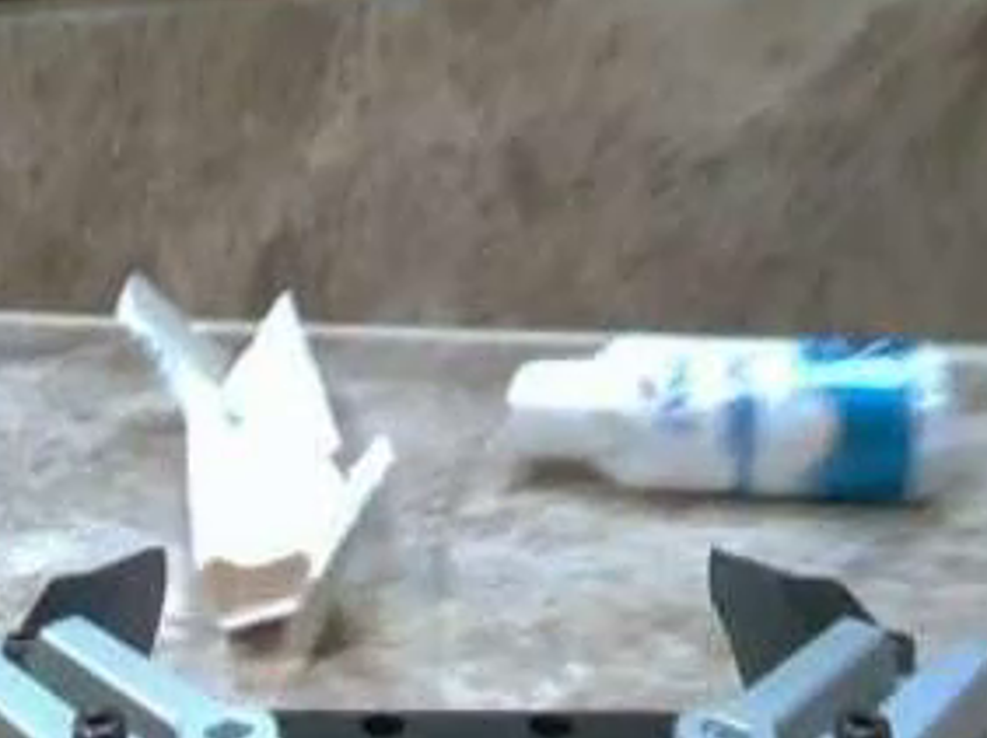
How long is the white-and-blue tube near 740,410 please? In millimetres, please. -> 140mm.
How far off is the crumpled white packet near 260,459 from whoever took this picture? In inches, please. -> 14.5in.
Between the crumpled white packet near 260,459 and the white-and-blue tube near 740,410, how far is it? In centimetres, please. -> 15.6cm.
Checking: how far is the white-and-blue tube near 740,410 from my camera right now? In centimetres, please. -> 37.1cm.
